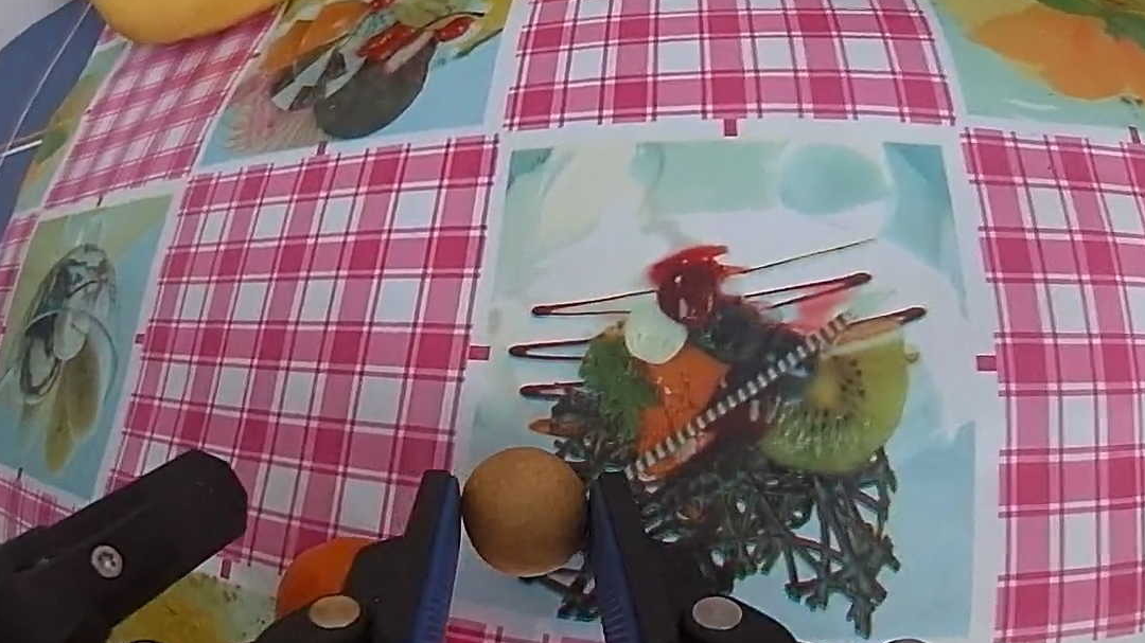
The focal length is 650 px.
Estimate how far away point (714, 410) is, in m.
0.133
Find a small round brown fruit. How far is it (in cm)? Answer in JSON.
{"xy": [525, 500], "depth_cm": 11.8}
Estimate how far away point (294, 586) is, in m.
0.116
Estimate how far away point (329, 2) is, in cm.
23.8
